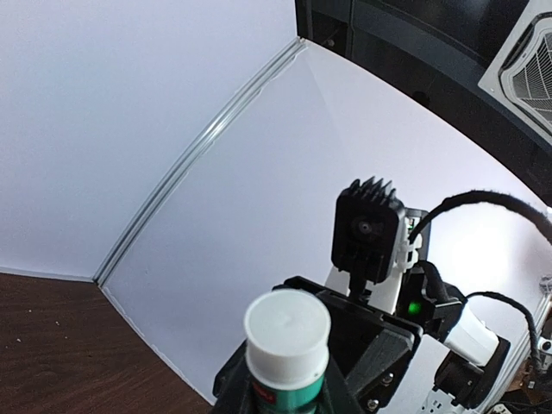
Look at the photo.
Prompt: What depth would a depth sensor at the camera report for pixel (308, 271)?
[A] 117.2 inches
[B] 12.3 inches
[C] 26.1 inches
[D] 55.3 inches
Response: C

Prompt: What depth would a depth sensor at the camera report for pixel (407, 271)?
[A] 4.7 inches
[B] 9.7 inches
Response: B

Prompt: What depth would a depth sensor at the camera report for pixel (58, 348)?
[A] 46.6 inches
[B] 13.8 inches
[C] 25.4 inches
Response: B

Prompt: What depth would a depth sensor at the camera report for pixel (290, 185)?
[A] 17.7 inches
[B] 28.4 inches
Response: B

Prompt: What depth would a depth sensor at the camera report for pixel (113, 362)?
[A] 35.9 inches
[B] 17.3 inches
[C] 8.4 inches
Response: B

